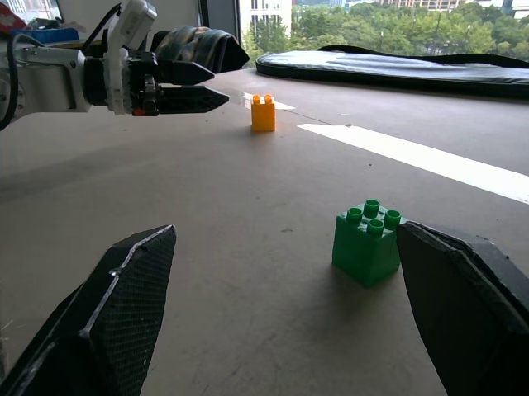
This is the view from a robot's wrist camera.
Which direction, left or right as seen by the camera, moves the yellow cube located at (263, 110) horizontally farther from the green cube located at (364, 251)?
Left.
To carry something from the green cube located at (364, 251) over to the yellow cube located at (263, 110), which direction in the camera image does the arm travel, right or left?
Left.
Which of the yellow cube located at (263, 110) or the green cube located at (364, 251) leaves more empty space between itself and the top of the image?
The green cube.
